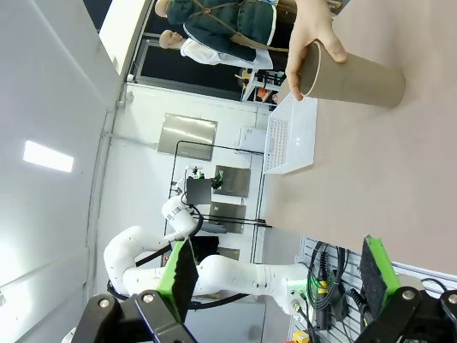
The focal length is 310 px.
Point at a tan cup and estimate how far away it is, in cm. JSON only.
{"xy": [360, 81], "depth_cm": 44.7}
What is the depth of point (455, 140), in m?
0.351
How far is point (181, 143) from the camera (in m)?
4.292
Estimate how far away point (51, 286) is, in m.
2.344
